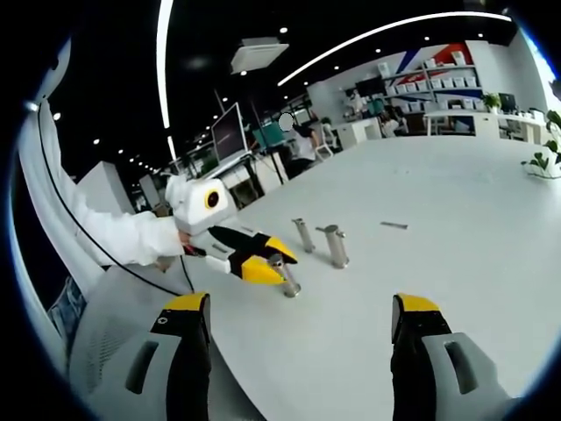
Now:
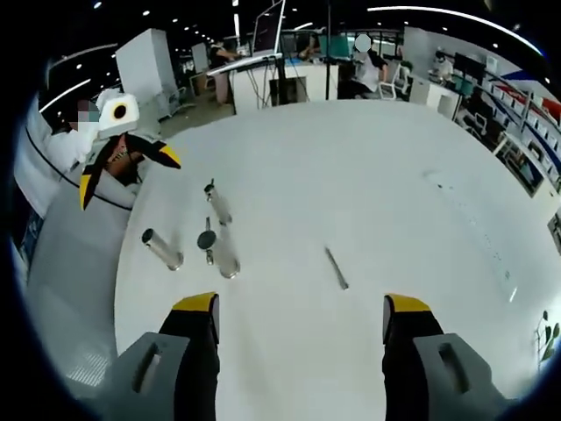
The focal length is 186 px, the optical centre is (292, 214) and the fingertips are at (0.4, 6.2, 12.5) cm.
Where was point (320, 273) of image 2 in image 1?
[388, 232]
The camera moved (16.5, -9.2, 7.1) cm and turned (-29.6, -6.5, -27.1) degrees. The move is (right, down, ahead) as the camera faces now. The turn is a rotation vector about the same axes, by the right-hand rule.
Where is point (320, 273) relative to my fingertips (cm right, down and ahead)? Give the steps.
Same point in image 1: (388, 232)
Lens distortion: too large to triangulate
Depth ≈ 18.9 cm
Right of the camera ≈ 3.0 cm
Down from the camera ≈ 6.3 cm
Offset = (right, down, depth) - fingertips = (3.0, 6.3, 18.9) - (0.4, 6.2, 12.5) = (2.6, 0.1, 6.4) cm
Between the fingers? no
